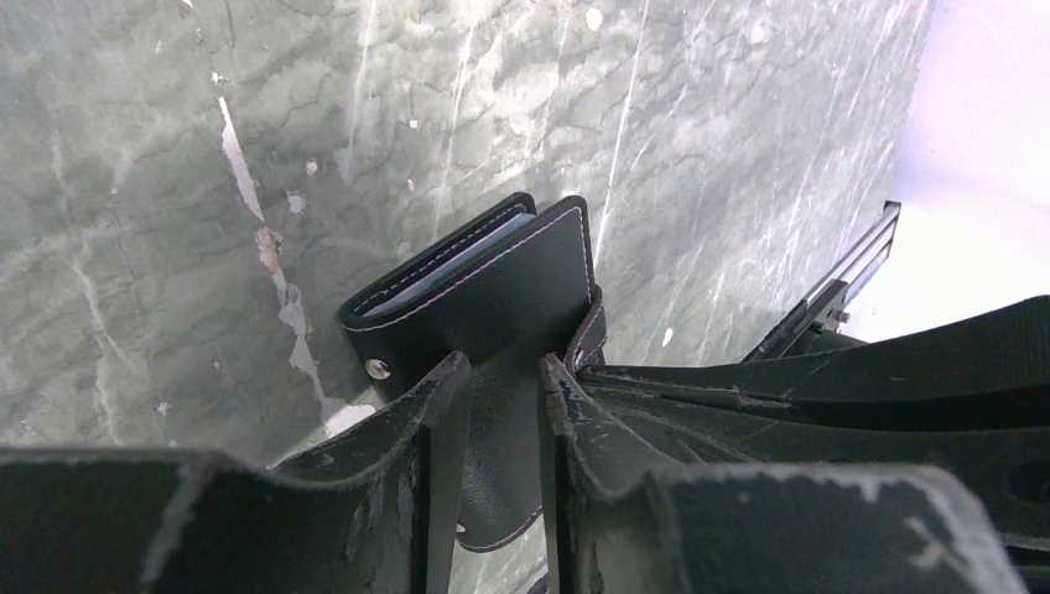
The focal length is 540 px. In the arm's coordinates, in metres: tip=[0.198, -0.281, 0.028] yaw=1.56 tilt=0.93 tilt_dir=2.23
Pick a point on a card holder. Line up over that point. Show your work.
Card holder: at (493, 297)
Spot straight below the gripper: (484, 354)
Gap right in the image ≈ 0.003 m
Gap up in the image ≈ 0.017 m
Image right, in the arm's axes = (cos(yaw), sin(yaw)) = (cos(1.56), sin(1.56)) = (0.011, 1.000)
Image up, in the arm's axes = (-sin(yaw), cos(yaw)) = (-1.000, 0.011)
Move = gap right × image right + gap up × image up = 0.003 × (0.011, 1.000) + 0.017 × (-1.000, 0.011) = (-0.017, 0.003) m
New position = tip + move = (0.198, -0.281) + (-0.017, 0.003) = (0.181, -0.278) m
Distance to move = √((-0.017)² + 0.003²) = 0.017 m
Lined up before the move (within 0.02 m)? 0.017 < 0.02, so yes
